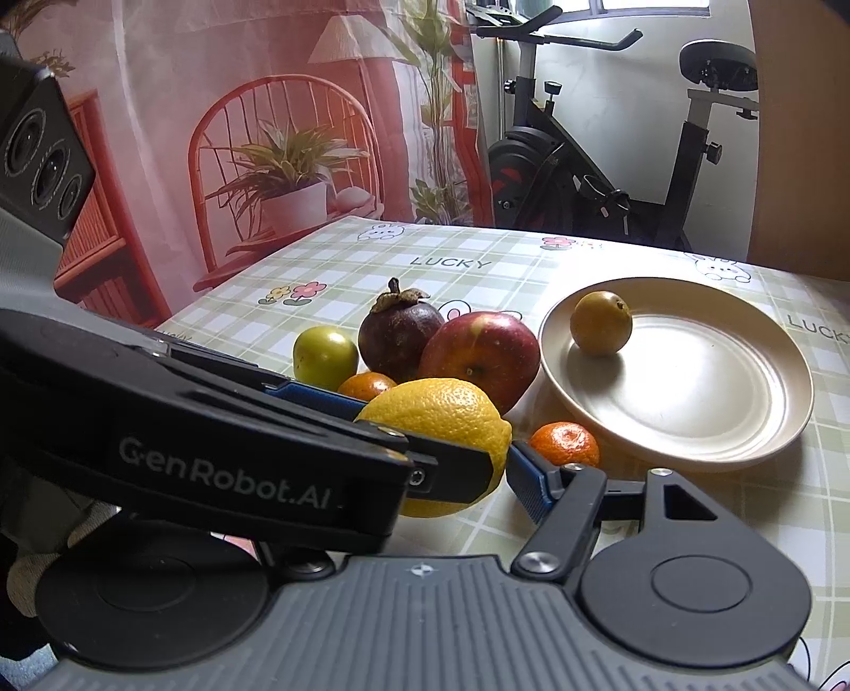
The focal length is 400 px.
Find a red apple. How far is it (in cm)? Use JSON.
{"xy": [491, 351], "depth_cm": 20.0}
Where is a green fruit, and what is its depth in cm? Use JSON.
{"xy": [325, 358], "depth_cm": 24.9}
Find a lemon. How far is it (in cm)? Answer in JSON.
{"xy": [452, 411], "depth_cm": 12.5}
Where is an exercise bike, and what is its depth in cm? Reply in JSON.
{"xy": [547, 185], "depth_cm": 111.0}
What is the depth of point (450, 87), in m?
0.952
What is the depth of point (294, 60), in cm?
60.4
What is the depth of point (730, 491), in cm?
14.8
